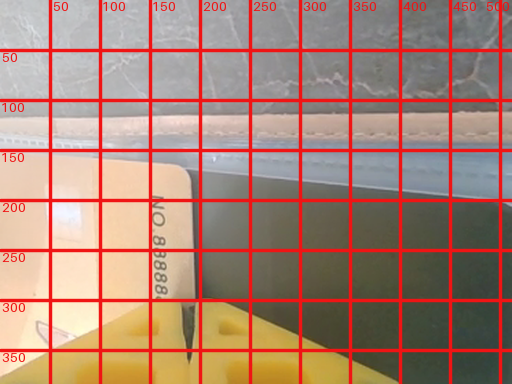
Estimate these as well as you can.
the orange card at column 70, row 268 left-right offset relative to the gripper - left: 2.4 centimetres
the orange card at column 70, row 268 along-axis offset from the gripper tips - 1.3 centimetres
